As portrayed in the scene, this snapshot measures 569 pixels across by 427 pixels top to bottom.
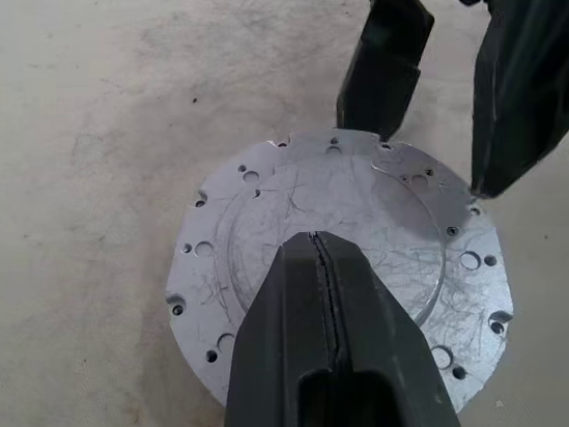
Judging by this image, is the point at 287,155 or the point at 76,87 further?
the point at 76,87

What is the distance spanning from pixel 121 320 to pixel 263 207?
0.198ft

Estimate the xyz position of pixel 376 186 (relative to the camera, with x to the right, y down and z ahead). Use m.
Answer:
(0.027, -0.008, 0.122)

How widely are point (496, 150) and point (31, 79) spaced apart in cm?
19.9

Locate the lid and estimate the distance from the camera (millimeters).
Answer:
[353,221], 117 millimeters

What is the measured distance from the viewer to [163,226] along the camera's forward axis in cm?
14.9

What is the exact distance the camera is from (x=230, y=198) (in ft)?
0.399

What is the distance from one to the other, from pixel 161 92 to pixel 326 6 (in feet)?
0.329

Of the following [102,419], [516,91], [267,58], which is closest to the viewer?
[516,91]

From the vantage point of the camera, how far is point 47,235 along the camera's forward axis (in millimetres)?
147

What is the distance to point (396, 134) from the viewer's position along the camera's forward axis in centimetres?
17.5

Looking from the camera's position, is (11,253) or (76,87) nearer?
(11,253)

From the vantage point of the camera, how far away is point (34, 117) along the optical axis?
0.175 metres

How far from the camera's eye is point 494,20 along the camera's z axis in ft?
0.290

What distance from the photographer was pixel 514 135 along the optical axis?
9.0 cm

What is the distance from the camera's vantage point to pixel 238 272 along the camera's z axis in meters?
0.109

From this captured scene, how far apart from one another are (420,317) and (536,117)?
53 mm

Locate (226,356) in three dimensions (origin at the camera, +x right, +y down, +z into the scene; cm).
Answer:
(-1.4, 3.4, 9.9)
